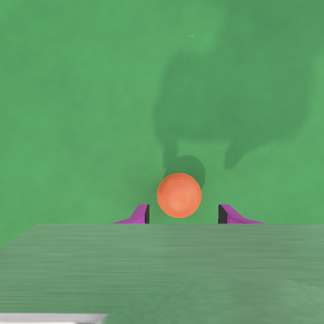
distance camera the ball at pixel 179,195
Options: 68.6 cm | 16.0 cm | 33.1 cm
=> 16.0 cm
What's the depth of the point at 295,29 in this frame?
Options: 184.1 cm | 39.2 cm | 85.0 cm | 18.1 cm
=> 18.1 cm
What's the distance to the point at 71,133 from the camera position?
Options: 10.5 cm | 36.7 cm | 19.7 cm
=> 19.7 cm
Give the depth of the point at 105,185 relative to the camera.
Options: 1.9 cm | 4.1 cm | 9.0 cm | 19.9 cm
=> 19.9 cm
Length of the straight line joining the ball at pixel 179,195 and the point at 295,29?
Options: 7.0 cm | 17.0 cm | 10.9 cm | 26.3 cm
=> 17.0 cm
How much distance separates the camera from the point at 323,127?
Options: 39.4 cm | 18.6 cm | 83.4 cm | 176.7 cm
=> 18.6 cm
